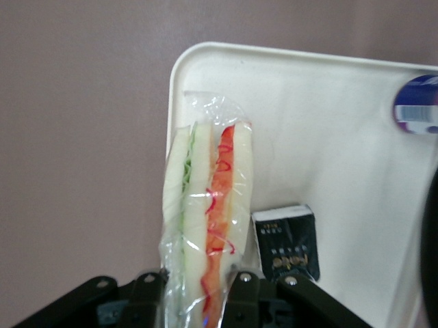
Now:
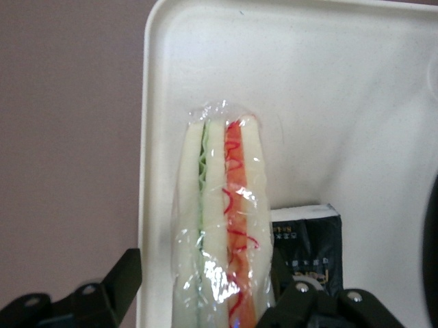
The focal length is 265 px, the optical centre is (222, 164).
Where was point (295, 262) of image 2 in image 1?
[282, 249]
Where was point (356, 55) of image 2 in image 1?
[328, 93]
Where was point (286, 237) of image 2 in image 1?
[273, 231]
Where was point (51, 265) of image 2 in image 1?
[91, 253]
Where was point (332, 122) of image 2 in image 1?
[311, 143]
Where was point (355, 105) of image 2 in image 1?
[328, 130]
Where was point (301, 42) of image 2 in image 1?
[287, 83]
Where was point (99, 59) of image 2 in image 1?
[133, 95]
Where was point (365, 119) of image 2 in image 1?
[335, 141]
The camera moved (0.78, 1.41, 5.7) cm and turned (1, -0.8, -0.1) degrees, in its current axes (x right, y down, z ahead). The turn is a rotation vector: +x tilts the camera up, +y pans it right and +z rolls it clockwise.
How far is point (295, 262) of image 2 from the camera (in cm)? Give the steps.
Match in image 1: (282, 249)
Lens distortion: small
With the camera's turn undone = (282, 249) rotated by (-1, 0.8, 0.1) degrees = (286, 255)
Disparity in x = 286 - 295 = -9 px, too small to triangulate
Estimated depth: about 16.9 cm
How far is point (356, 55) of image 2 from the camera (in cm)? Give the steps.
Match in image 1: (328, 93)
Lens distortion: small
With the camera's turn undone = (328, 93) rotated by (-1, 0.8, 0.1) degrees = (332, 98)
Disparity in y = 98 - 55 = 43 px
Pixels from centre = 98 - 164 = -66 px
Depth = (focal length * move down - pixels from centre * move ahead) / disparity = (265 * 1.41 - (-66) * 5.7) / 43 = (373.65 - (-376.2)) / 43 = 749.85 / 43 = 17.4 cm
